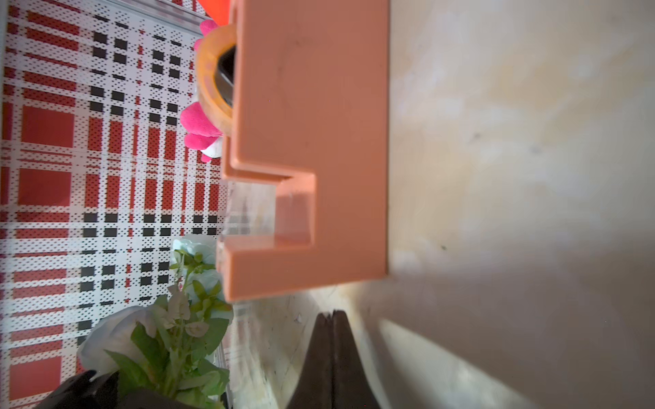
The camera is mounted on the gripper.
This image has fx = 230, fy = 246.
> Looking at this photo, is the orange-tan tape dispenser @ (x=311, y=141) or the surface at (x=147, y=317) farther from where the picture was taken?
surface at (x=147, y=317)
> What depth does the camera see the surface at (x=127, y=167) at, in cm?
54.7
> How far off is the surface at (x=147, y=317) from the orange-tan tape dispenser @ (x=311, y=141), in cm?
23.7
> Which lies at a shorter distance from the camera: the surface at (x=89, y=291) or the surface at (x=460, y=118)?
surface at (x=460, y=118)
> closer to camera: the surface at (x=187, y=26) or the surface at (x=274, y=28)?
surface at (x=274, y=28)
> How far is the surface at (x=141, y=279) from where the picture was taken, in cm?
56.9
